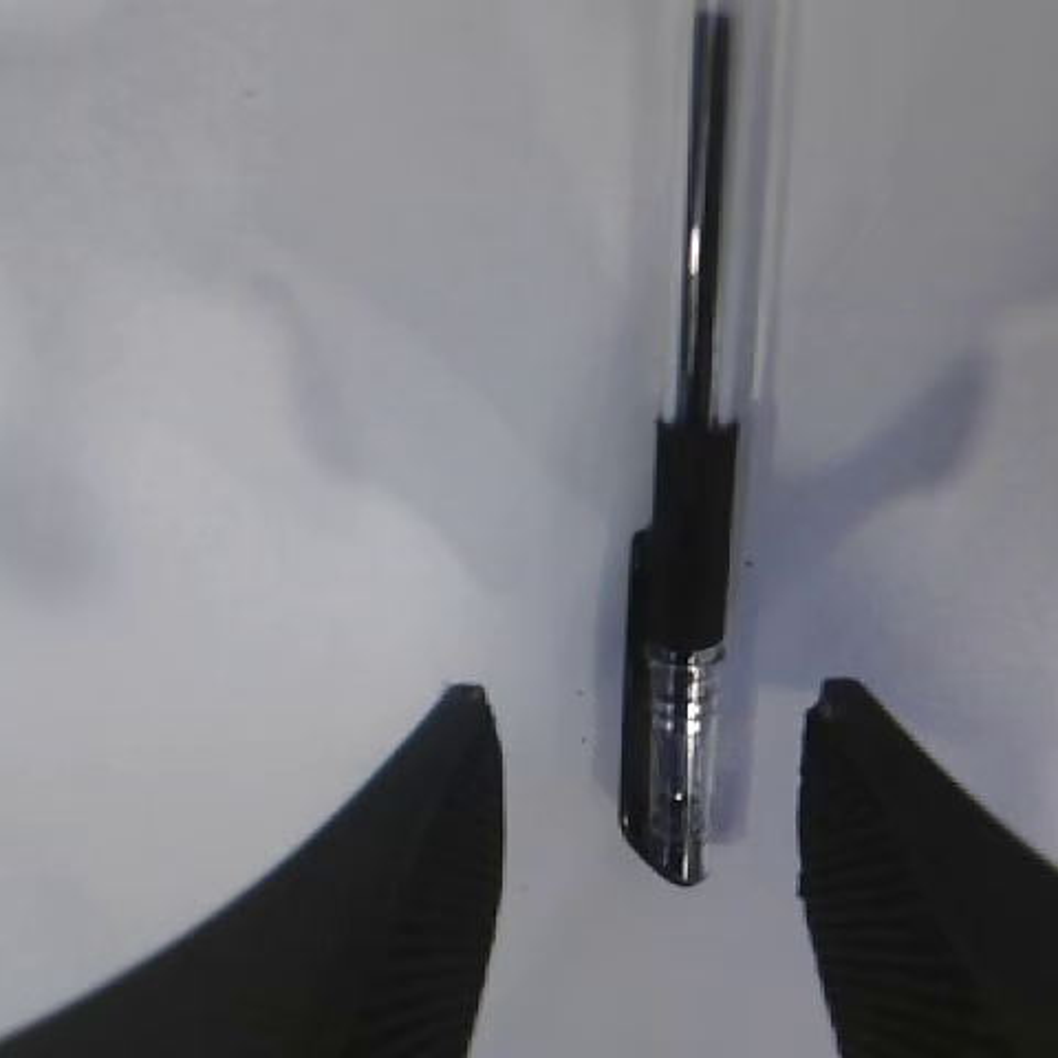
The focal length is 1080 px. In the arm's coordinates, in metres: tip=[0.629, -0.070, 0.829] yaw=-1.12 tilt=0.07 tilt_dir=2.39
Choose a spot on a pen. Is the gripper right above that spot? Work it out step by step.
Pen: at (693, 554)
Spot straight below the gripper: (655, 612)
Offset right in the picture ≈ 0.005 m
Offset up in the picture ≈ 0.008 m
Picture right, in the arm's axes = (cos(yaw), sin(yaw)) = (cos(-1.12), sin(-1.12)) = (0.436, -0.900)
Picture up, in the arm's axes = (-sin(yaw), cos(yaw)) = (0.900, 0.436)
Move = offset right * picture right + offset up * picture up = 0.005 * (0.436, -0.900) + 0.008 * (0.900, 0.436) = (0.009, -0.001) m
Target = tip + move = (0.629, -0.070) + (0.009, -0.001) = (0.638, -0.071) m
Length of the move = sqrt(0.009^2 + (-0.001)^2) = 0.009 m
Lined up (within 0.02 m)? 0.009 < 0.02, so yes
